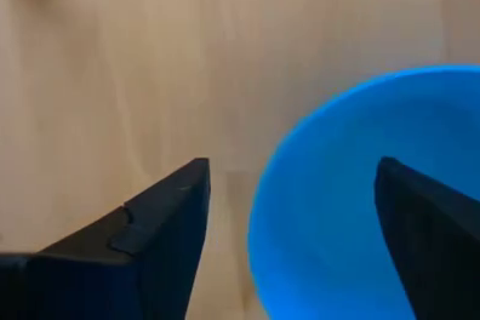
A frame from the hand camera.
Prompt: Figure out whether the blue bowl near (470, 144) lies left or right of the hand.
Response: right

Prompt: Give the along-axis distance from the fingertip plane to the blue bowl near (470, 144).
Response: Approx. 0.040 m.

